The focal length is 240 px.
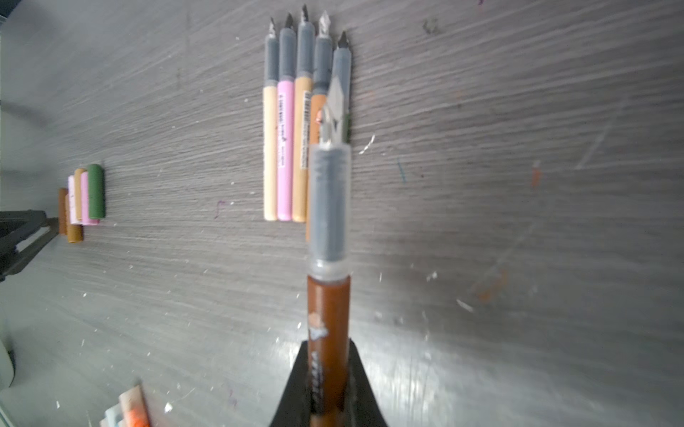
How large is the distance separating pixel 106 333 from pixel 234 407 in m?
0.21

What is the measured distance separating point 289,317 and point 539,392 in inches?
5.00

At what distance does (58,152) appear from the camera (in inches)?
13.56

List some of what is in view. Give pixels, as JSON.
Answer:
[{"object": "brown pen", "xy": [328, 307]}]

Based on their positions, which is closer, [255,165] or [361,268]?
[361,268]

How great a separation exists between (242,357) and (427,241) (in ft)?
0.50

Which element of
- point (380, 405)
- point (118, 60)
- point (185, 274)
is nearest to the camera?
point (380, 405)

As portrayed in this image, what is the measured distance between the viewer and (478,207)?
0.11 meters

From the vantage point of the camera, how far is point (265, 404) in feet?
0.54

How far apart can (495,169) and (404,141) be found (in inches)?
1.68

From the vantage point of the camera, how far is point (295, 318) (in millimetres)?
155

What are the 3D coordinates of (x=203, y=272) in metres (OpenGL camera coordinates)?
(-0.102, -0.044, -0.196)

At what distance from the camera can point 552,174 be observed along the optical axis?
0.10 m

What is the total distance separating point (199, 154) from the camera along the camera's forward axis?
20.0cm

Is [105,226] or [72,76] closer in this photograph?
[105,226]

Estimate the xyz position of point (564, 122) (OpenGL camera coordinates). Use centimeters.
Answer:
(9.5, 3.5, -9.7)

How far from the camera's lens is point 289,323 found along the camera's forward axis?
157 millimetres

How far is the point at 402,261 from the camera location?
12.4 cm
